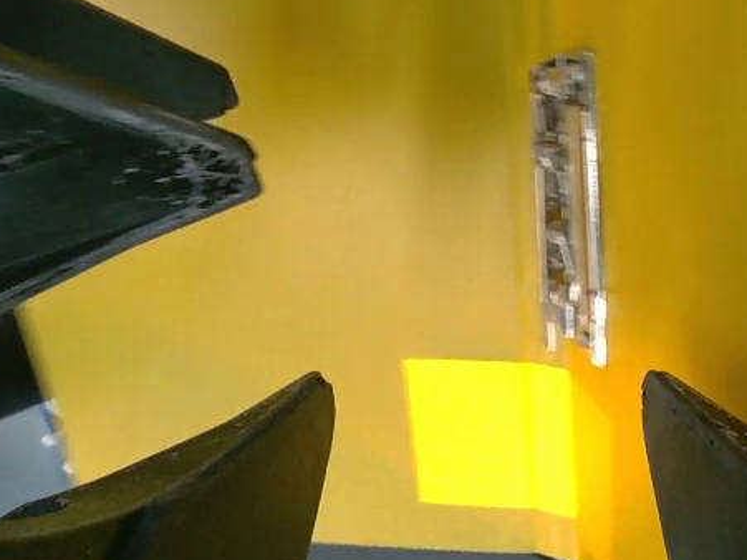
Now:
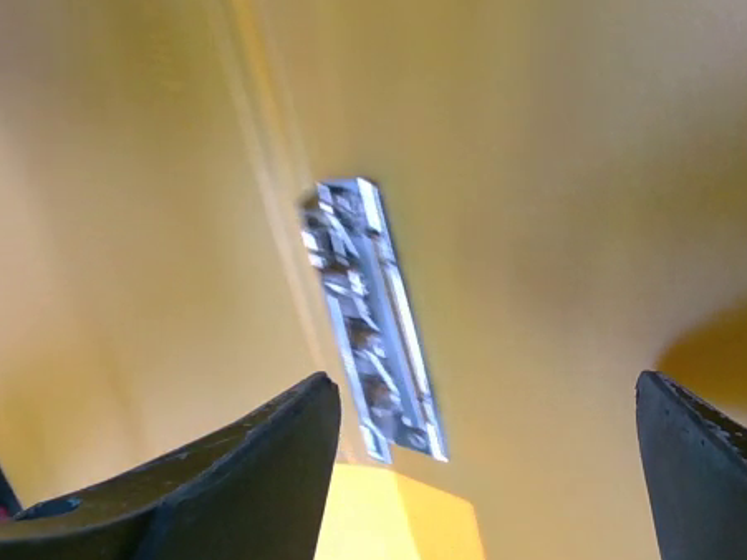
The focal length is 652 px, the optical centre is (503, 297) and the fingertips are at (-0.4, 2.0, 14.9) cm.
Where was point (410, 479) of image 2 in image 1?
[573, 380]
